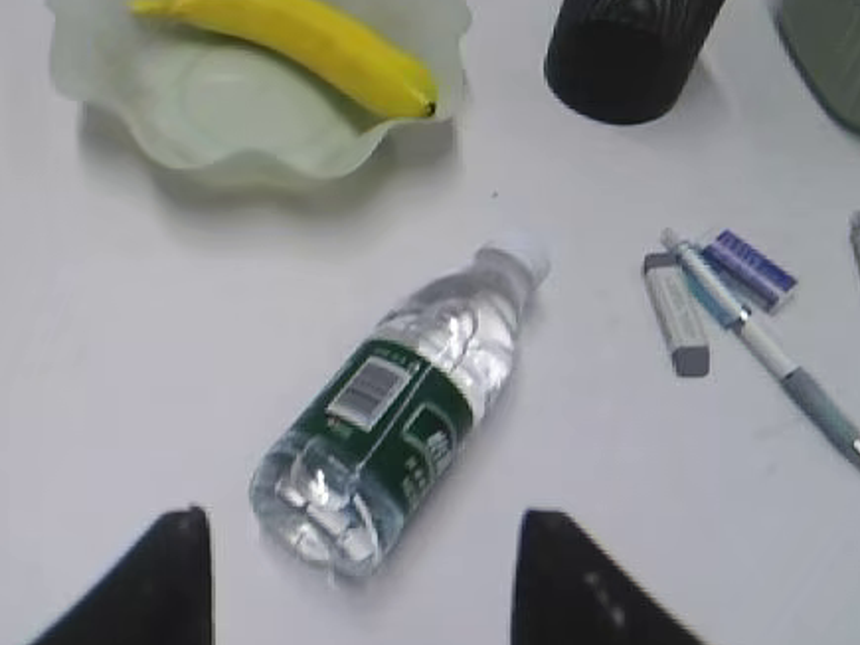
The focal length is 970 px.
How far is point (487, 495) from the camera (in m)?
0.41
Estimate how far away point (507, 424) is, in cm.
43.1
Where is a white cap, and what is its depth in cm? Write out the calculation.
Position in the image: (513, 244)
Opposite edges: (500, 238), (548, 272)
Size in pixels = √((548 − 500)² + (272 − 238)²) = 59 px
Real size ≈ 2.7 cm
Depth = focal length × real size ÷ size in pixels = 970 × 2.7 ÷ 59 = 44.4 cm
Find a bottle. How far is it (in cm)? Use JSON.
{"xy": [343, 481], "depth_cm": 35.1}
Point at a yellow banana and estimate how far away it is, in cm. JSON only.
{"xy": [263, 12], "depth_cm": 52.4}
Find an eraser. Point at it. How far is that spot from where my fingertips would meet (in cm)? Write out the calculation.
Where the fingertips would meet: at (363, 602), depth ≈ 12.0 cm
Eraser: at (663, 274), depth ≈ 47.5 cm
Forward = object depth − fingertip depth = 47.5 − 12.0 = 35.5 cm
Right of the fingertips ≈ 15.4 cm
Down from the fingertips ≈ -5.5 cm
Distance = √(forward² + right² + down²) = √(35.5² + 15.4² + (-5.5)²) = 39.1 cm
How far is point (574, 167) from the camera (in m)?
0.52
